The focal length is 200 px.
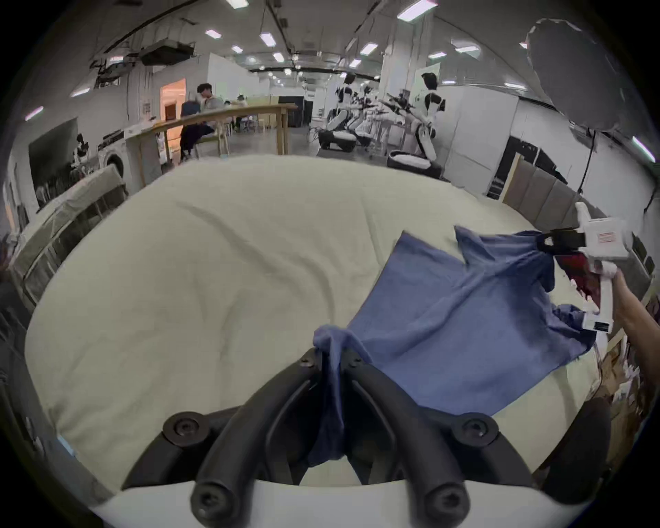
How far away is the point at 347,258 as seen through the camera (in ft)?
1.085

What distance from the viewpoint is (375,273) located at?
12.26 inches

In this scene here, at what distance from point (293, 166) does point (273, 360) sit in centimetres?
73.0

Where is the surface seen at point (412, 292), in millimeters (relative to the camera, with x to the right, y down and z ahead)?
(126, 43, 281)

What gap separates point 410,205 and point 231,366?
0.592m

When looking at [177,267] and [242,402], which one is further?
[177,267]

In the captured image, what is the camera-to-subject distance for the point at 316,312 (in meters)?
0.247

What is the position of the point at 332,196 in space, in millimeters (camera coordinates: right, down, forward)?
(5, -189, 518)

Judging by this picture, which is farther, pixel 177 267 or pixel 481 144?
pixel 481 144

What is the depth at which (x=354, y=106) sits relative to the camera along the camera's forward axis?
8.682 feet

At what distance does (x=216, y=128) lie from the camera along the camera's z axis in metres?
1.979

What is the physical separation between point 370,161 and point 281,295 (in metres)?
3.259

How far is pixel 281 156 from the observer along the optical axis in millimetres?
856

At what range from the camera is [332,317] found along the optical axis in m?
0.245

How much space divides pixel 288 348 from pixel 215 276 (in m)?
0.163

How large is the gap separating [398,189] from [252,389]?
28.29 inches

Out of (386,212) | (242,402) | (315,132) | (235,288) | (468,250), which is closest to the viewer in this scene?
(242,402)

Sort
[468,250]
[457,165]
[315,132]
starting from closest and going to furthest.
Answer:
1. [468,250]
2. [457,165]
3. [315,132]

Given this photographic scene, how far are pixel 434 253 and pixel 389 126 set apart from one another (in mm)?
3823

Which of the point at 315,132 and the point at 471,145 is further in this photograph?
the point at 315,132

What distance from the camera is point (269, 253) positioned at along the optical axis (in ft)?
1.050

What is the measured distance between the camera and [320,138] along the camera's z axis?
3035mm

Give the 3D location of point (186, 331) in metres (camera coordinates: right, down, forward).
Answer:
(-0.186, 0.086, 0.199)
